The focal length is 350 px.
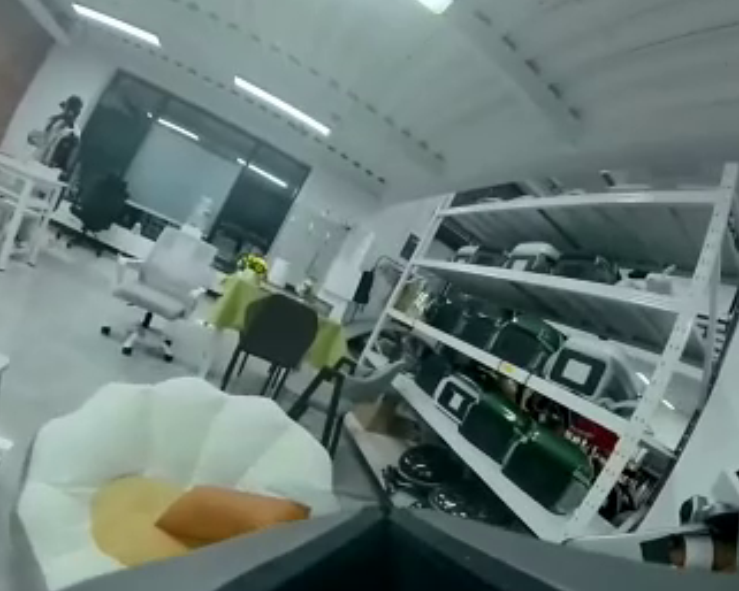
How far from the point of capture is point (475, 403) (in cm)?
151.6

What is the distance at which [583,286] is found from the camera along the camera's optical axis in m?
1.230

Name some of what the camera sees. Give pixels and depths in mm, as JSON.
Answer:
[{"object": "pillow", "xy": [235, 513], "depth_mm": 694}]

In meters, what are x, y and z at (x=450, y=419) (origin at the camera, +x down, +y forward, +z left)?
(0.629, 1.658, -0.411)

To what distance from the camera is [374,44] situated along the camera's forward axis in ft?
8.568

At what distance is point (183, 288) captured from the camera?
2.250 m

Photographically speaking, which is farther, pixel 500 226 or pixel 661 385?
pixel 500 226

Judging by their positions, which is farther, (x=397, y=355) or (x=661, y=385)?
(x=397, y=355)

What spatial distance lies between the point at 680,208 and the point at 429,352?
5.498ft

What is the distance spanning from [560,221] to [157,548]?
214.0 cm

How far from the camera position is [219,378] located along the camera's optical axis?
2312 mm

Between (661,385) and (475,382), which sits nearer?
(661,385)

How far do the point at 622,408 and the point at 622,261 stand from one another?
3.529 feet

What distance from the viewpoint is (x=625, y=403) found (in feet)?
3.157

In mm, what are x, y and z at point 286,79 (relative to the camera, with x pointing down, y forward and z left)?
(-2445, 3622, 927)

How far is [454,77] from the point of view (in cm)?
255.6

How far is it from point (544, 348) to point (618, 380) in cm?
35.2

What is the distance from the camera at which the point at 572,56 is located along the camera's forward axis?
5.783ft
